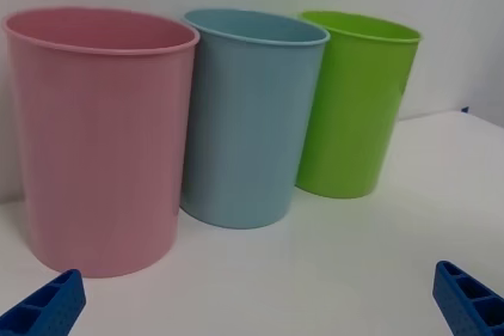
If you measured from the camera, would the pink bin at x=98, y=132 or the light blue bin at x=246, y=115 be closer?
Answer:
pink bin
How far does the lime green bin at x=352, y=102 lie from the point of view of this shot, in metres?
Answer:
0.584
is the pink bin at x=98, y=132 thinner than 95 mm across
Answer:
No.
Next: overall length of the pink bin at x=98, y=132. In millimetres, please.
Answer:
271
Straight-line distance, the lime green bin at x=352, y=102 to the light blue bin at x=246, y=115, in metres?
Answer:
0.161
